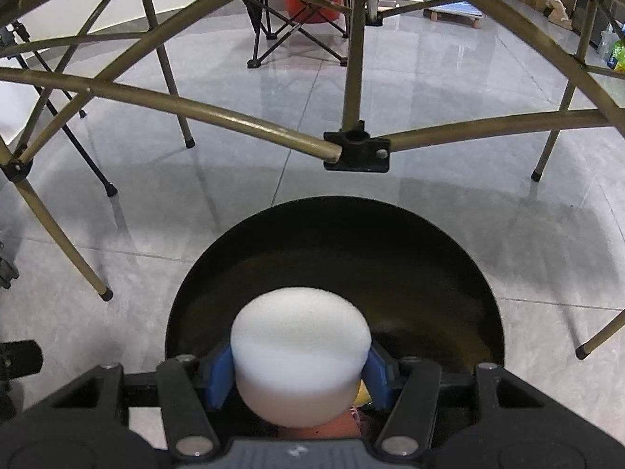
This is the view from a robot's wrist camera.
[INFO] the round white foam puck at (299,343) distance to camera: 11 cm.
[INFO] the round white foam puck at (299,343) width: 5 cm.
